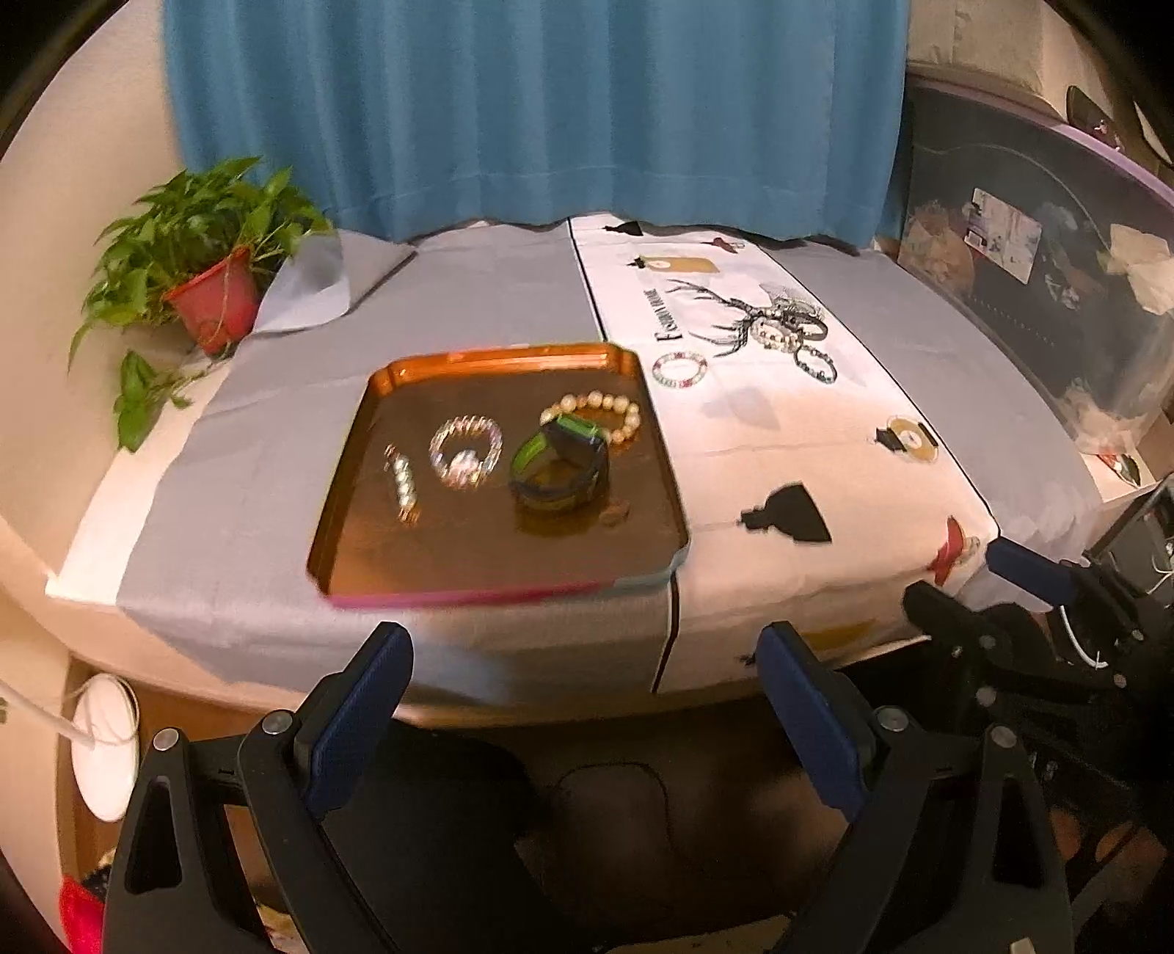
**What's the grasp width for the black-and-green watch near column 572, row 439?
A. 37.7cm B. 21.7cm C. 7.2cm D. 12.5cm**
C. 7.2cm

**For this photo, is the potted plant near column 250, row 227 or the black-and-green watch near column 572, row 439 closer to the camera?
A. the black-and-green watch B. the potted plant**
A. the black-and-green watch

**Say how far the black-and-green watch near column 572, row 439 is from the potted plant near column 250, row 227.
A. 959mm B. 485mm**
B. 485mm

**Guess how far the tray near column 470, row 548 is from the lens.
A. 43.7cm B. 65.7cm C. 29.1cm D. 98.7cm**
C. 29.1cm

